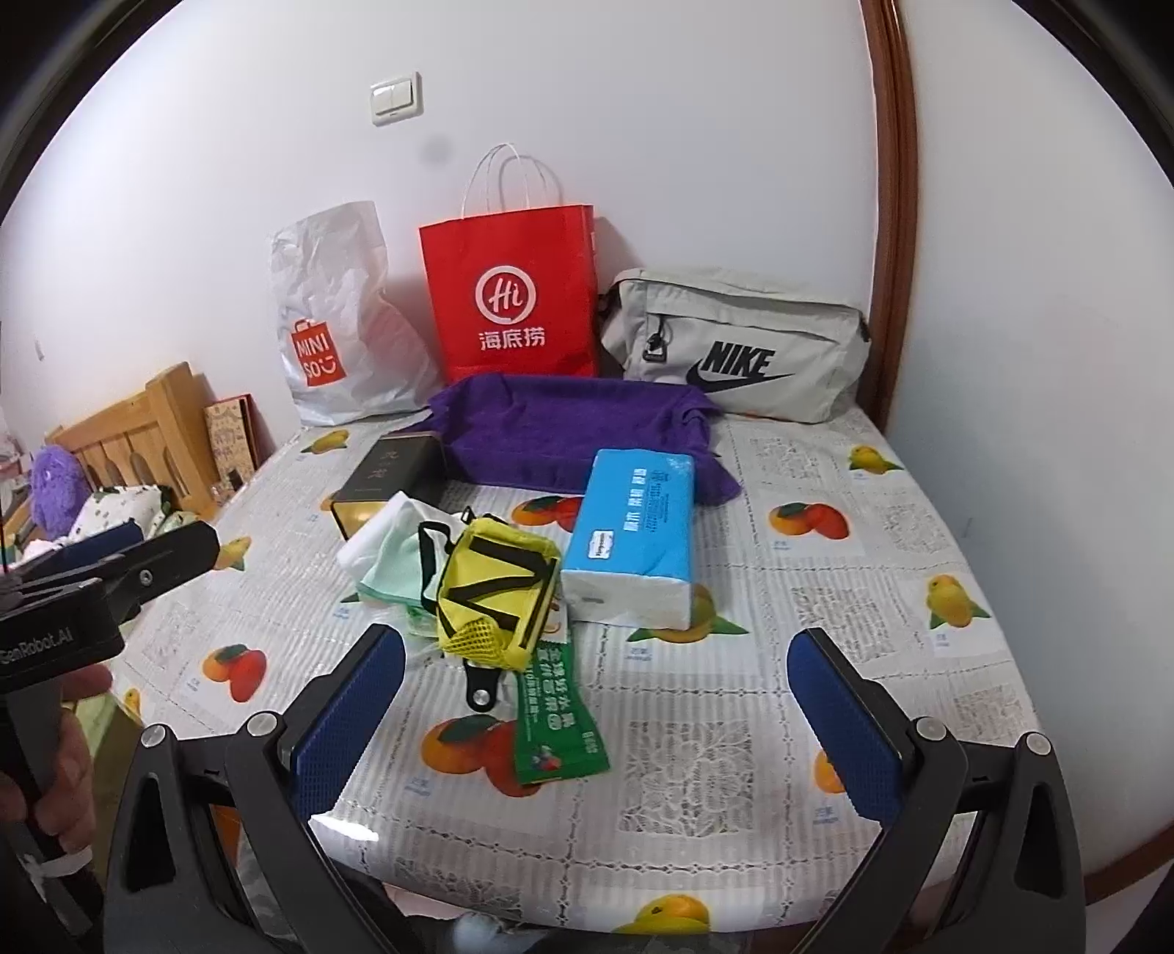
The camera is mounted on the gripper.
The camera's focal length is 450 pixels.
relative to the mint cloth @ (387, 563), is the purple towel basket @ (574, 429) left or right in the picture? Answer: right
Should the green packet @ (559, 723) go down or up in the frame in order to reach the purple towel basket @ (574, 429)? Answer: up
Taking the mint cloth @ (387, 563) as the reference point, is the blue tissue pack @ (635, 528) to the right or to the left in the picture? Answer: right
Is the purple towel basket @ (574, 429) positioned nearer to the camera than the blue tissue pack @ (635, 528), or farther away from it? Answer with closer or farther. Answer: farther
Is the blue tissue pack @ (635, 528) too wide to grasp if the fingers open to 39 millimetres? Answer: Yes
From the viewpoint of the camera, is the blue tissue pack @ (635, 528) to the right or left of the dark box @ (384, 478)? Answer: right
Would getting the mint cloth @ (387, 563) to the purple towel basket @ (574, 429) involve moving it closer to the camera or farther from the camera? Answer: farther
In comparison to the green packet @ (559, 723), how is the purple towel basket @ (574, 429) placed relative to the camera: closer or farther? Answer: farther
